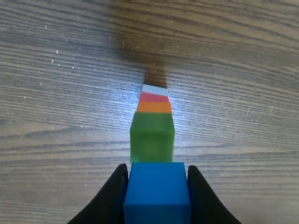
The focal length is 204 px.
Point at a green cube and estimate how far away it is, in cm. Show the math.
Position in the image: (152, 138)
Edge pixels: (130, 137), (174, 137)
Span in pixels = 174 − 130 = 44 px
Physical span ≈ 2.6 cm
Depth = focal length × physical span ÷ span in pixels = 204 × 2.6 ÷ 44 = 12.1 cm
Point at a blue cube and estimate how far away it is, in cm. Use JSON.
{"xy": [156, 196], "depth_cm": 7.5}
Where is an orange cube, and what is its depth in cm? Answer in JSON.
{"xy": [154, 108], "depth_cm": 14.5}
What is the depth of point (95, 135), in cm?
23.1
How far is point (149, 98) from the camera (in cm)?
17.0
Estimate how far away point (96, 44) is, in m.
0.195
